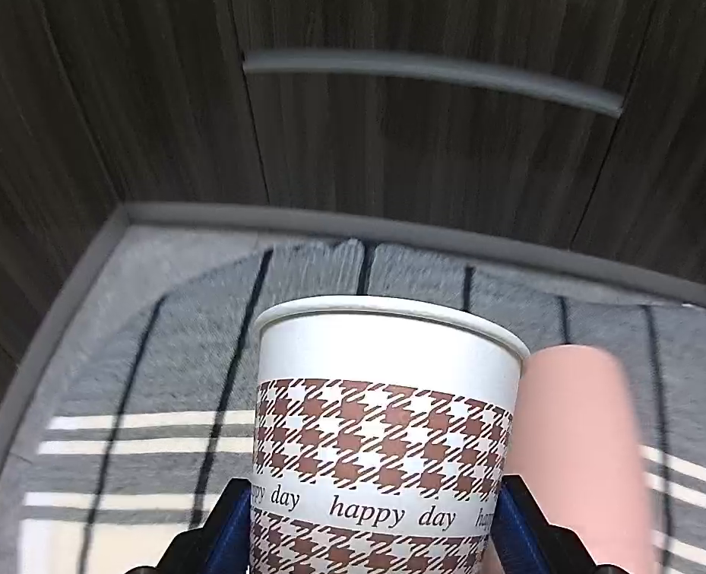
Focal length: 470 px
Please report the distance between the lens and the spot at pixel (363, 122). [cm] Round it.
74 cm
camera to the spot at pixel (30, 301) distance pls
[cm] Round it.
76 cm
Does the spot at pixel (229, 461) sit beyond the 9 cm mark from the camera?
yes
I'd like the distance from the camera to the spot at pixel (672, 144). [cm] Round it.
60 cm
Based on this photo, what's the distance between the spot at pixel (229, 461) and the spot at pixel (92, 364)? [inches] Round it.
5 in
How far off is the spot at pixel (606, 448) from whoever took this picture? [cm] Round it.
15 cm
